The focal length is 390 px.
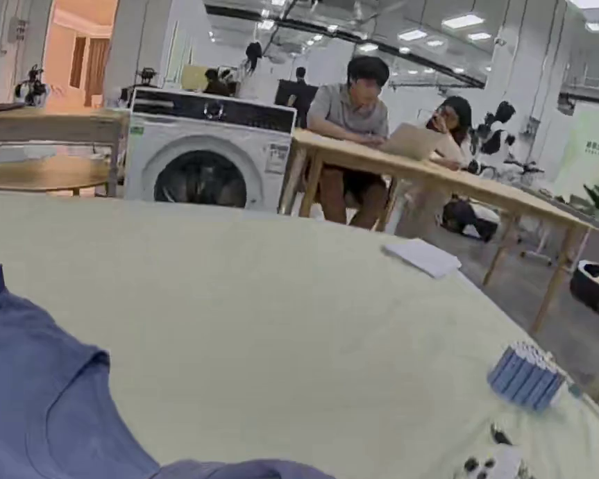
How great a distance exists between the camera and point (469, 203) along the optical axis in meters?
4.029

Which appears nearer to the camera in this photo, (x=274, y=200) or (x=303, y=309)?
(x=303, y=309)

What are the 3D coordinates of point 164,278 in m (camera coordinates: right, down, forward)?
(-0.204, 0.054, 0.570)

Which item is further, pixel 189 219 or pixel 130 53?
pixel 130 53

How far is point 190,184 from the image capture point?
57.09 inches

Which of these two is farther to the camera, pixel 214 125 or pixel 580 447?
pixel 214 125

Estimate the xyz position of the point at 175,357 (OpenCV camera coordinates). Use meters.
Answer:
(-0.135, 0.125, 0.398)

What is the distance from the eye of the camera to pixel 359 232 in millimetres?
1045

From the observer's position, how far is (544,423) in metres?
0.420

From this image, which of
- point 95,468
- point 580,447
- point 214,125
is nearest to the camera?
point 95,468

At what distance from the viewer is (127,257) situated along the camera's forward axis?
611mm

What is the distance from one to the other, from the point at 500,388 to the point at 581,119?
540.1cm

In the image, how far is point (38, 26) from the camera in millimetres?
4822

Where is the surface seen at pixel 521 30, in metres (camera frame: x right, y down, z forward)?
(3.563, -3.573, 5.330)

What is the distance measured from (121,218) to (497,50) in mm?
7171

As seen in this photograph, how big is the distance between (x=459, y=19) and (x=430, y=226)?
6.541 meters

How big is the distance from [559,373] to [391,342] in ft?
0.846

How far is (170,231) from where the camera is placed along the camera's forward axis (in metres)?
0.767

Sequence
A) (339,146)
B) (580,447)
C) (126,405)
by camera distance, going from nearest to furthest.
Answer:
1. (126,405)
2. (580,447)
3. (339,146)

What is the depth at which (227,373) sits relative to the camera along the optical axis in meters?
0.394

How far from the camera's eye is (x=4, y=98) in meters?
4.714

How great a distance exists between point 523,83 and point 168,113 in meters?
6.330

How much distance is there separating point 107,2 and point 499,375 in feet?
22.988
